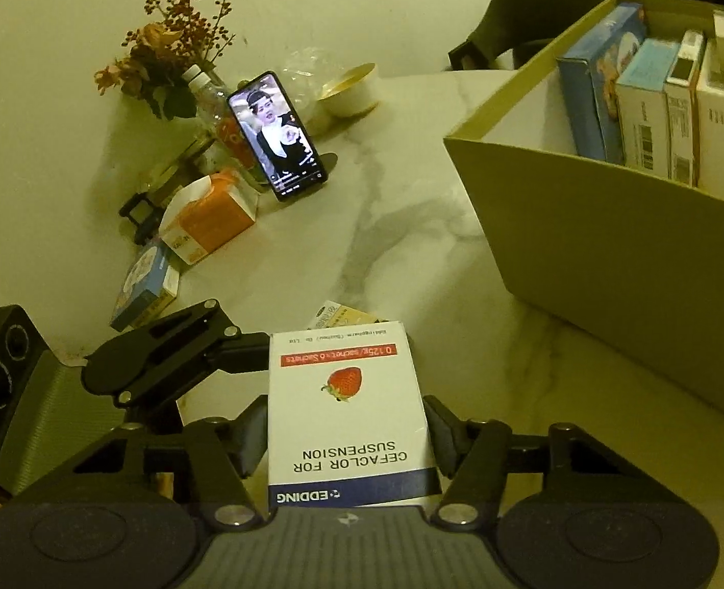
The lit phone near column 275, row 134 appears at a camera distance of 42 centimeters.
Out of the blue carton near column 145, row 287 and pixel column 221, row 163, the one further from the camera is pixel column 221, row 163.
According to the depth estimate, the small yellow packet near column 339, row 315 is 27 centimeters from the camera.
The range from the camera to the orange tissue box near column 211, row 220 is 46 centimeters.
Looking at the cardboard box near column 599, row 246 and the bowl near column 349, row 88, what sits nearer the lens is the cardboard box.
